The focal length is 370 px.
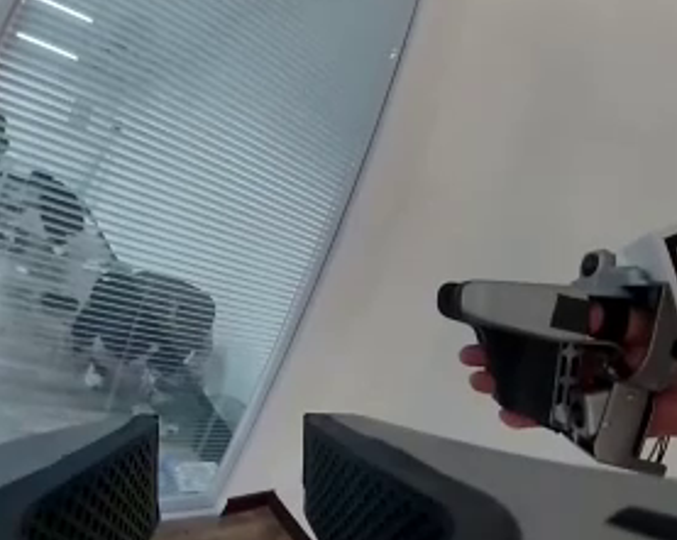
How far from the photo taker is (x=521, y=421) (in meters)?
0.273

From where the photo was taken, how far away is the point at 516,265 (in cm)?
123.0

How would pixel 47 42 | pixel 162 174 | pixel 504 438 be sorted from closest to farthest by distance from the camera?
pixel 47 42, pixel 162 174, pixel 504 438

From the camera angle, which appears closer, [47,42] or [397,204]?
[47,42]

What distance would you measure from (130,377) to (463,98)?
1.554 meters

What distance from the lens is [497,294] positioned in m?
0.231

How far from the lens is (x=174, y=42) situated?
731mm

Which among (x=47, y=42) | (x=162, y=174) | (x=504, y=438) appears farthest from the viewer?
(x=504, y=438)

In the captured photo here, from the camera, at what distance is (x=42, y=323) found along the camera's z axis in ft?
2.346

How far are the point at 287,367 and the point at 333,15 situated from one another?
1.197 m

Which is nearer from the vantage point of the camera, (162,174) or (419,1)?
(162,174)

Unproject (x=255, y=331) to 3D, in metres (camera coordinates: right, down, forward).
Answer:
(-0.265, 0.204, 1.191)

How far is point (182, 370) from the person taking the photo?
3.432ft

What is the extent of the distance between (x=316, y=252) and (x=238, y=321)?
0.348m

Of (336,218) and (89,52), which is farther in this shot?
(336,218)

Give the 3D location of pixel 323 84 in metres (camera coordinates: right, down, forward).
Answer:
(-0.024, -0.564, 1.062)

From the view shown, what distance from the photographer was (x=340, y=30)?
3.426 ft

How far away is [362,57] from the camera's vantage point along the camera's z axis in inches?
44.54

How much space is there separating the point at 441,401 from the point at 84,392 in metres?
1.133

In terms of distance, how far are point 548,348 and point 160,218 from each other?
858 millimetres

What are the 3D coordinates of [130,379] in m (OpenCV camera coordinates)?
(-0.580, 0.334, 0.935)

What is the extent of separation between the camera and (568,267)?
1138mm

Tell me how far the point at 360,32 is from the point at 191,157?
2.330 feet
